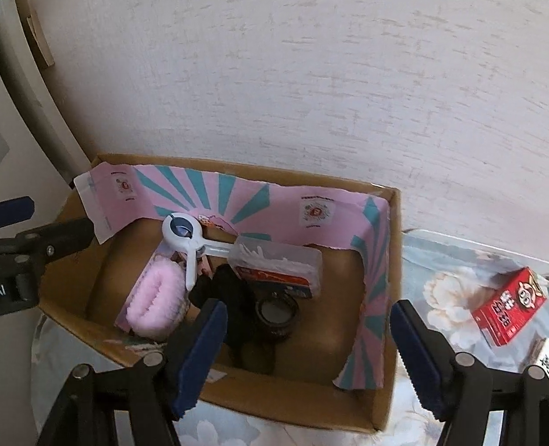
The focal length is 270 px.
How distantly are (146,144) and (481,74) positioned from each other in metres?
0.346

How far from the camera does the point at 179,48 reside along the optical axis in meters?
0.187

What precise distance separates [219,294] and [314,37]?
21.6 cm

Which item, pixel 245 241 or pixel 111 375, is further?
pixel 245 241

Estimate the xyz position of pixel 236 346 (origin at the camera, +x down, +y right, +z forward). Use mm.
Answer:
(110, -36, 225)

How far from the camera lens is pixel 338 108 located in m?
0.187

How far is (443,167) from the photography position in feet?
0.607

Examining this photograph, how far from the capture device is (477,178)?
0.571 ft

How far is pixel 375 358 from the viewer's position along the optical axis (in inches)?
5.62

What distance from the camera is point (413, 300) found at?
23.0 cm

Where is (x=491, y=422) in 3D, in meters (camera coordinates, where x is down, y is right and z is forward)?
(0.193, 0.198, 0.141)

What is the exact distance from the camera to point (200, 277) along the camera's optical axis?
0.832 feet

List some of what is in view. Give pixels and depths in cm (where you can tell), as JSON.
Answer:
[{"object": "red carton", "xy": [511, 308], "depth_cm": 18.2}, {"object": "small round black pot", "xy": [278, 314], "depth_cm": 22.6}, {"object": "small black-and-white packet", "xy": [548, 359]}, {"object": "black scrunchie", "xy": [227, 290], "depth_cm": 23.1}]

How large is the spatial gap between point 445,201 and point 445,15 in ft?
0.528

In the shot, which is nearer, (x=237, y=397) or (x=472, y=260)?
(x=237, y=397)

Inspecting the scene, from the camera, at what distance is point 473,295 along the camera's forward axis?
22.0 centimetres

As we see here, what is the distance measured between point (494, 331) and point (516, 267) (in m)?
0.081

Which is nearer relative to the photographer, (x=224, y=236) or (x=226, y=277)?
(x=226, y=277)
